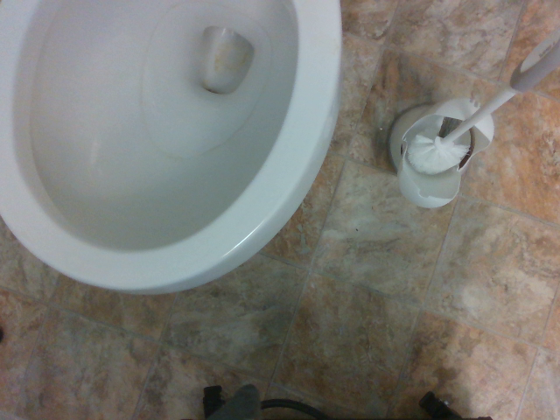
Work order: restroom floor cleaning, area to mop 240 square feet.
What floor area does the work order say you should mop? The work order says to mop 240 square feet.
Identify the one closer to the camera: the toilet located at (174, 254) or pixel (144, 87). the toilet located at (174, 254)
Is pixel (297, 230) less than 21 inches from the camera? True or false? false
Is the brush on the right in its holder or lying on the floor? In its holder
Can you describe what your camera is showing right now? I'm looking down at a bathroom floor with mottled brown and beige tiles. A toilet bowl fills the upper left, and a toilet brush stands in its holder at the upper right. Parts of what look like my gripper show along the bottom edge.
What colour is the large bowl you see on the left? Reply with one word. White
